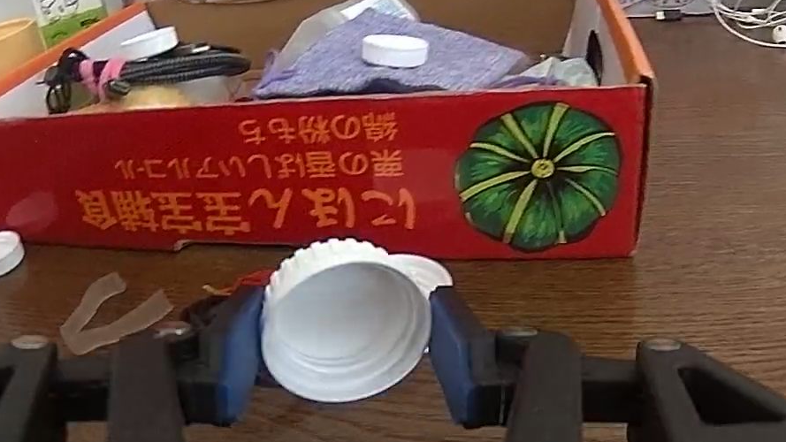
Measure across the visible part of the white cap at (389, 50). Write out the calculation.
Real size ≈ 3.0 cm
Edge pixels: (361, 49), (428, 53)
Size in the image = √((428 - 361)² + (53 - 49)²) = 67 px
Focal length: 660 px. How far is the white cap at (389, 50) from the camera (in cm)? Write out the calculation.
Depth = focal length × real size / size in the image = 660 × 3.0 / 67 = 29.6 cm
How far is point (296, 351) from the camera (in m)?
0.136
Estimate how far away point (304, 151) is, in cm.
24.0
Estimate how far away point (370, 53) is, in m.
0.289
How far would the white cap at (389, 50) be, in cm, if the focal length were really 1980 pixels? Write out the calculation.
Depth = focal length × real size / size in the image = 1980 × 3.0 / 67 = 88.7 cm
